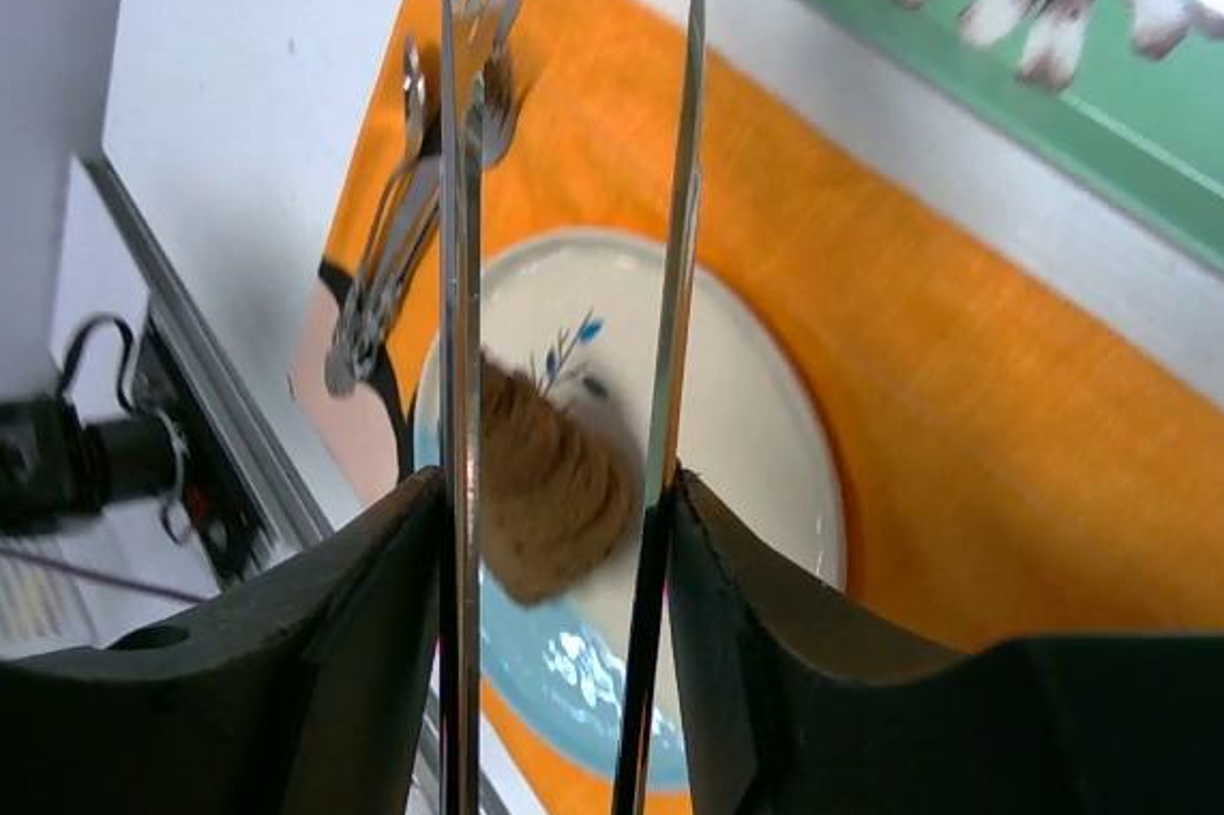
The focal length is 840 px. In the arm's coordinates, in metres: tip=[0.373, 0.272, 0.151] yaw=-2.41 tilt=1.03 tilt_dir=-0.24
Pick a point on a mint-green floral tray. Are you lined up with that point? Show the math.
Mint-green floral tray: pixel (1092, 3)
Spot straight below the gripper: (869, 420)
Gap right in the image ≈ 0.052 m
Gap up in the image ≈ 0.103 m
Image right, in the arm's axes = (cos(yaw), sin(yaw)) = (cos(-2.41), sin(-2.41)) = (-0.744, -0.668)
Image up, in the arm's axes = (-sin(yaw), cos(yaw)) = (0.668, -0.744)
Move = gap right × image right + gap up × image up = 0.052 × (-0.744, -0.668) + 0.103 × (0.668, -0.744) = (0.030, -0.111) m
Target = tip + move = (0.373, 0.272) + (0.030, -0.111) = (0.403, 0.161) m
Distance to move = √(0.030² + (-0.111)²) = 0.115 m
Lined up (within 0.02 m)? 0.115 ≥ 0.02, so no
